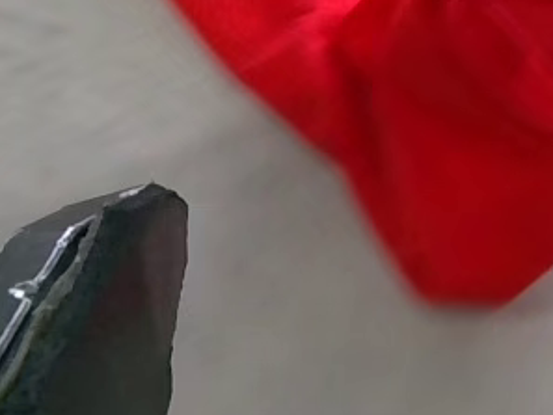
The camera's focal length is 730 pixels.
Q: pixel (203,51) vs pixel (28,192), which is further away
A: Pixel (203,51).
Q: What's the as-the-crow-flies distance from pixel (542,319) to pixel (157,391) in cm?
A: About 11.2cm.
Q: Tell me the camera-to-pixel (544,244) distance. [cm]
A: About 17.1cm.
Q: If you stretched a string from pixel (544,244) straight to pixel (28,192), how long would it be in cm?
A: About 13.0cm.
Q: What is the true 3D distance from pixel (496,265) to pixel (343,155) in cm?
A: About 4.9cm.
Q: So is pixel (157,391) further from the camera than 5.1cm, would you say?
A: Yes.
